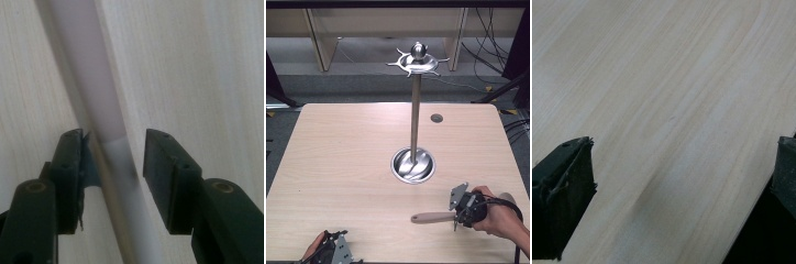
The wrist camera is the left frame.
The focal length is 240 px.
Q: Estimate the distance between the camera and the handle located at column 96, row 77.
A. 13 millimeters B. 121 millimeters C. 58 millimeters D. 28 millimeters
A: B
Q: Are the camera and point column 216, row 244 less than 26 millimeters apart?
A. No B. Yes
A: A
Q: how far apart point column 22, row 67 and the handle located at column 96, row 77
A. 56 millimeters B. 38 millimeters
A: B
